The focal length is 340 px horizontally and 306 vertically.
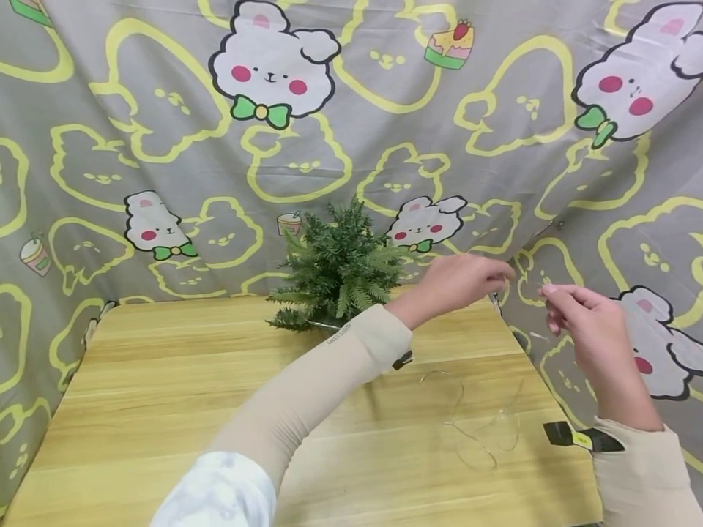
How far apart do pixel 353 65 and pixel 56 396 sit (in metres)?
0.880

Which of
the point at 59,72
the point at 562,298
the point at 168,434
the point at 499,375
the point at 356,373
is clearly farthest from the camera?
the point at 499,375

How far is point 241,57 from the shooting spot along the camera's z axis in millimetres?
528

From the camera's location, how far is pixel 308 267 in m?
0.642

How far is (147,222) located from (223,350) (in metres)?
0.343

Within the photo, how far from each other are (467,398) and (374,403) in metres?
0.191

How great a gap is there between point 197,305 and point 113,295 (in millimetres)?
207

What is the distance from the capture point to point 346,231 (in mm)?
584

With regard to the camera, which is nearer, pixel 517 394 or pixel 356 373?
pixel 356 373

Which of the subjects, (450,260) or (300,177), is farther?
(300,177)

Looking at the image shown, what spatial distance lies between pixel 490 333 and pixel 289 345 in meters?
0.491

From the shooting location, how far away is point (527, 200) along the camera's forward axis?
71.7 cm

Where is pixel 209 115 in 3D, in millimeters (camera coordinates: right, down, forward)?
(-243, -281, 575)

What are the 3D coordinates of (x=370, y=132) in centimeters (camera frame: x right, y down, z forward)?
(3.5, -27.1, 63.7)

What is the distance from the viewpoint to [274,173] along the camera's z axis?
0.660 meters

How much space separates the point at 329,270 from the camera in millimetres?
620

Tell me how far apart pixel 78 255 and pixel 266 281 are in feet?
1.348

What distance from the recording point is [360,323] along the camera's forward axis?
399mm

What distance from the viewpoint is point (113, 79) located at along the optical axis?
485 mm

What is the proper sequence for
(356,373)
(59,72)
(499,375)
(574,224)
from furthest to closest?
(499,375)
(574,224)
(59,72)
(356,373)

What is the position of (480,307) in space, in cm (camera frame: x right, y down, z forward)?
(34.3, 12.9, 91.9)

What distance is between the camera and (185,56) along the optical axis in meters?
0.502

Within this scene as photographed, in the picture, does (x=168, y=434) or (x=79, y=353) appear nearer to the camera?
(x=168, y=434)
